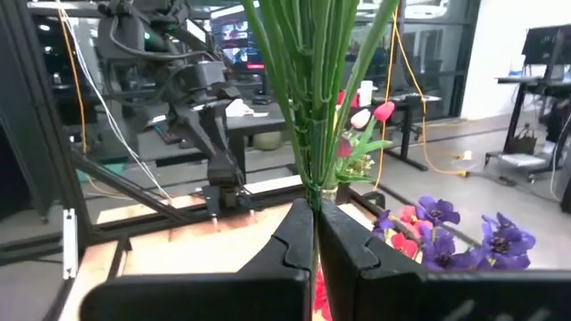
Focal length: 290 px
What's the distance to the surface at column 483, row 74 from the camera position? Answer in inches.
The camera is 205.0 in from the surface at column 483, row 74.
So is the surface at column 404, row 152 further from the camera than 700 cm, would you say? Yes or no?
No
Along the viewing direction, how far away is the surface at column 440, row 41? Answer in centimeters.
About 498.2 cm from the camera.
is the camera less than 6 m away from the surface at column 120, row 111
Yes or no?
Yes
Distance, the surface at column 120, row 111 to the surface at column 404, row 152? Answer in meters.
Close to 3.295 m.
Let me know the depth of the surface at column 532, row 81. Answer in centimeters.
I'd estimate 280.2 cm.
